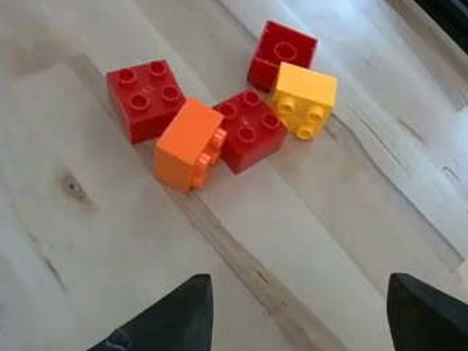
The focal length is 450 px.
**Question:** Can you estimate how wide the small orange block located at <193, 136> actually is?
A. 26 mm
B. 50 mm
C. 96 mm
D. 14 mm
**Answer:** A.

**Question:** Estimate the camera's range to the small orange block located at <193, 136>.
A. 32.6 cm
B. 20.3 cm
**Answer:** B.

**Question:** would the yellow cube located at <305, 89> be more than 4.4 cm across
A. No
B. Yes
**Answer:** A.

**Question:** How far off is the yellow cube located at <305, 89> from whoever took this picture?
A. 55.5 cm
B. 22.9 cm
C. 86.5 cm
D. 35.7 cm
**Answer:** B.

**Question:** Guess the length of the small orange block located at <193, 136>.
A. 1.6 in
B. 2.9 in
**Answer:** A.

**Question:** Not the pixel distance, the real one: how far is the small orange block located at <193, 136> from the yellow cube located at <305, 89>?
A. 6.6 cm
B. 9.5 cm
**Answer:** A.

